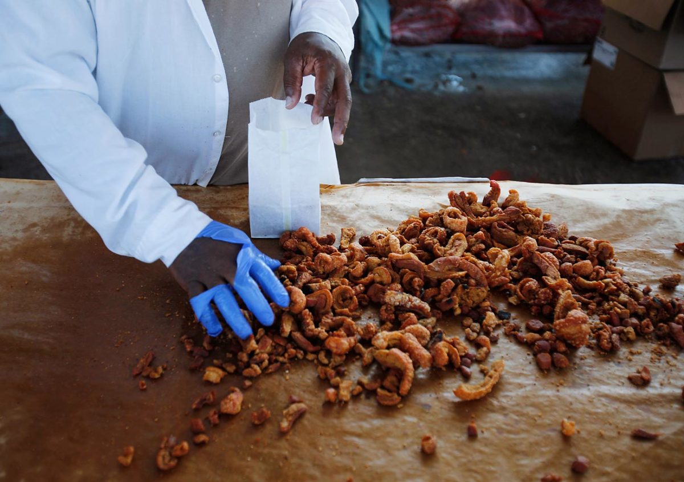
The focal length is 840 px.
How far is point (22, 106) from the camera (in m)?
1.14
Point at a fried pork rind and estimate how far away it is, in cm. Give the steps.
Position in the image: (482, 385)
Edges: (459, 397), (504, 364)
Apparent size = √((504 − 459)² + (397 − 364)²) = 56 px
True size ≈ 7.4 cm
Distance from the camera = focal length × true size ÷ apparent size = 840 × 7.4 ÷ 56 = 111.0 cm
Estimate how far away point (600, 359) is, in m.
1.18
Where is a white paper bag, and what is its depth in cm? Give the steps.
Position in the image: (287, 167)
Edges: (284, 101), (286, 230)
Apparent size = √((286 − 284)² + (230 − 101)²) = 129 px
True size ≈ 20.3 cm
Distance from the camera = focal length × true size ÷ apparent size = 840 × 20.3 ÷ 129 = 132.2 cm
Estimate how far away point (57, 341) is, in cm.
119.2
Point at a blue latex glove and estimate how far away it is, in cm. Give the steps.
Position in the image: (242, 284)
Edges: (236, 333), (243, 233)
Apparent size = √((243 − 236)² + (333 − 233)²) = 100 px
True size ≈ 14.0 cm
Distance from the camera = focal length × true size ÷ apparent size = 840 × 14.0 ÷ 100 = 117.6 cm
